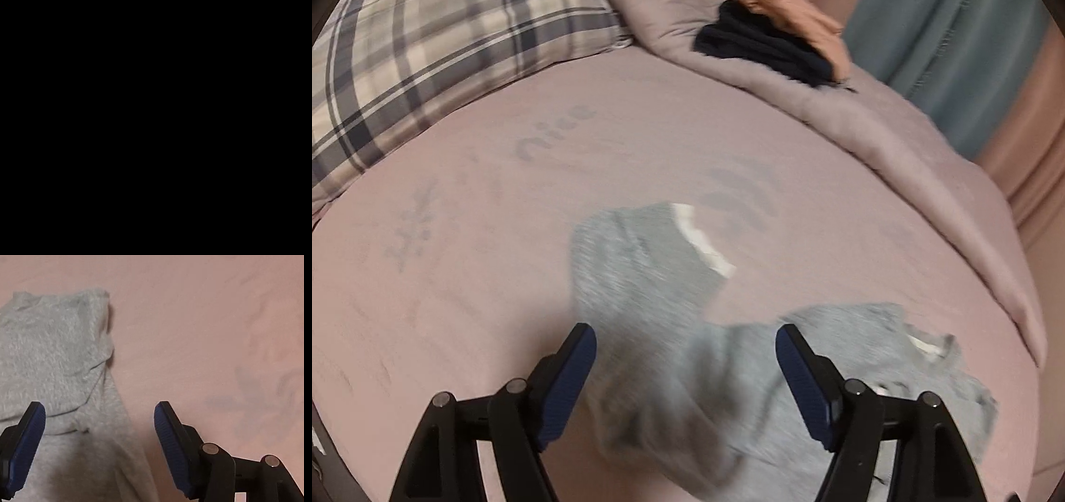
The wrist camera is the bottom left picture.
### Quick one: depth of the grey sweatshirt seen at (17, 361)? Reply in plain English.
The picture puts the grey sweatshirt seen at (17, 361) at a depth of 22.3 cm.

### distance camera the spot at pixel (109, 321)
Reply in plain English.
The spot at pixel (109, 321) appears at a camera distance of 26.2 cm.

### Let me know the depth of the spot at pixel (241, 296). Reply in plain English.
The distance between the camera and the spot at pixel (241, 296) comes out to 28.6 cm.

